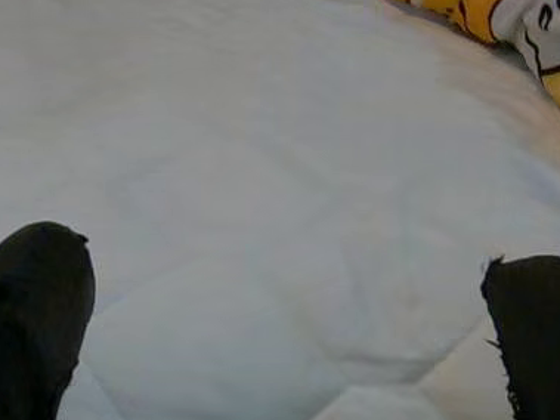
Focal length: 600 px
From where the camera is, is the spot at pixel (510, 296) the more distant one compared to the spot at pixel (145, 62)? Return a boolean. False
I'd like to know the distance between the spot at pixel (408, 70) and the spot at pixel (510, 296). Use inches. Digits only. 16.9
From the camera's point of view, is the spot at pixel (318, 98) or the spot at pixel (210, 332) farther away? spot at pixel (318, 98)
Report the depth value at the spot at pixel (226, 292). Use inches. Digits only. 12.9
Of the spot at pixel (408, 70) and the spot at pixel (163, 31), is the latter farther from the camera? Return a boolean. True
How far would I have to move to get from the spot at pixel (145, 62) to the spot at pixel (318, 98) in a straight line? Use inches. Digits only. 6.9
